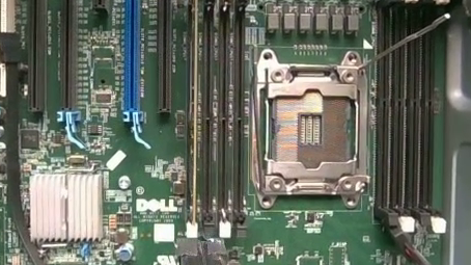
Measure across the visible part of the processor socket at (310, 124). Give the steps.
Physical span ≈ 8.5 cm
Opposite edges: (310, 65), (310, 194)
Span in the image = 194 − 65 = 129 px
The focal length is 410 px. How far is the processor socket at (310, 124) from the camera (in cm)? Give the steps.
Depth = focal length × physical span / span in the image = 410 × 8.5 / 129 = 27.0 cm
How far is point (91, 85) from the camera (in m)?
0.270
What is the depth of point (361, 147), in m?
0.272
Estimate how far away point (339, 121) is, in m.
0.270
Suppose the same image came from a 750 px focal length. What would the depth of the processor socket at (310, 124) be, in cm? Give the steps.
Depth = focal length × physical span / span in the image = 750 × 8.5 / 129 = 49.4 cm
